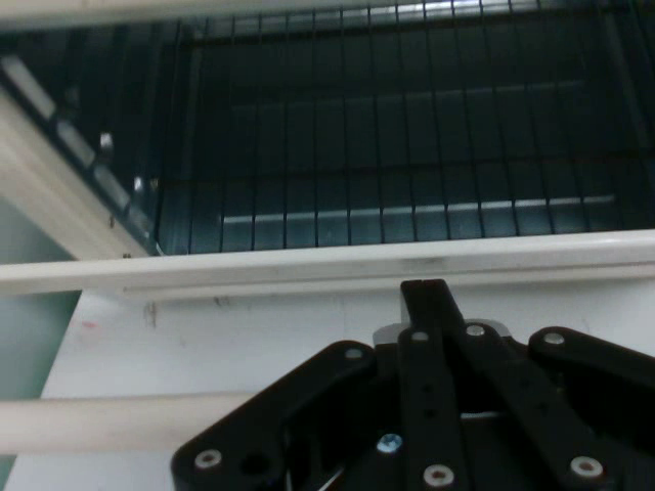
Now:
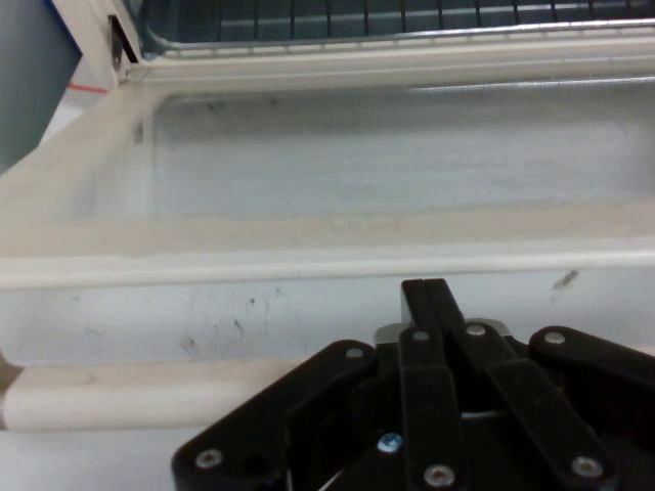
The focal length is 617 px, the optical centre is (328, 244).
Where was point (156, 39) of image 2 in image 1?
[165, 253]
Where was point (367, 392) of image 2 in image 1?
moved
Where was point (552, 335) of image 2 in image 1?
on the gripper
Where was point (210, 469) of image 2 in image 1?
on the gripper
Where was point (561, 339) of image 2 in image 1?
on the gripper
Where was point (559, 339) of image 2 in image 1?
on the gripper
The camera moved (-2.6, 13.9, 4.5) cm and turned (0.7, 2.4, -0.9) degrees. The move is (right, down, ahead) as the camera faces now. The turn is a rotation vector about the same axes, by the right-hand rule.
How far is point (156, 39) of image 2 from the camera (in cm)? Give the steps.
In image 1: (165, 253)
Lens distortion: small
Corrected for the turn = (165, 253) rotated by (-0.7, -2.4, 0.9) degrees = (137, 258)
Shift in y = 258 - 39 = 219 px
Pixels from centre = 258 - 244 = 14 px
Depth = (focal length × move down - pixels from centre × move ahead) / shift = (617 × 13.9 - 14 × 4.5) / 219 = (8576.3 - 63) / 219 = 8513.3 / 219 = 38.9 cm
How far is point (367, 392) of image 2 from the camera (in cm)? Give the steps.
In image 1: it moved, so can't triangulate
Depth ≈ 13.5 cm
